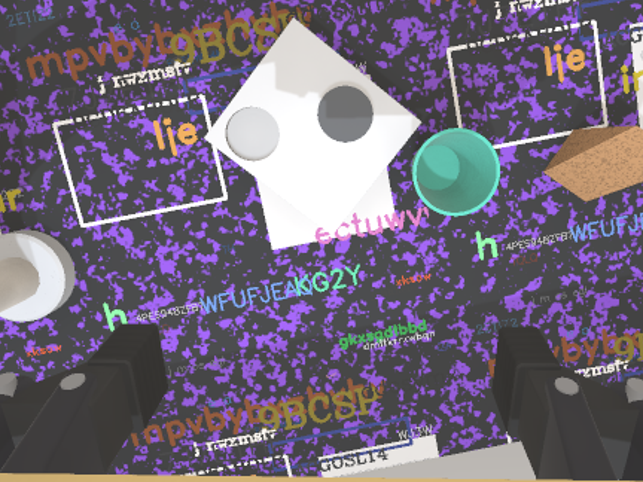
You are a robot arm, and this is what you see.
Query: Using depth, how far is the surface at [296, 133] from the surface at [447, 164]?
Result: 15 centimeters
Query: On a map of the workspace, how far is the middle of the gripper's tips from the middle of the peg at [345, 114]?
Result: 8 centimeters
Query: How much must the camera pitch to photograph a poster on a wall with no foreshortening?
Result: 77 deg
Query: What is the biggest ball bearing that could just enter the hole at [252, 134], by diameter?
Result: 5 centimeters
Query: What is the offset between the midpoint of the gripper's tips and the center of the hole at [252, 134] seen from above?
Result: 11 centimeters
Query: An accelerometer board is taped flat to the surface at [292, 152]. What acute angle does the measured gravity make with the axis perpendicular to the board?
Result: 0 deg
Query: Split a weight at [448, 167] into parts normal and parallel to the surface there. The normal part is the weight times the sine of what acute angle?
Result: 90 deg
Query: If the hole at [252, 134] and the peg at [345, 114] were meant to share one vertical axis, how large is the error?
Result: 9 centimeters
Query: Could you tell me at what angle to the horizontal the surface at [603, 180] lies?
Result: 63 deg
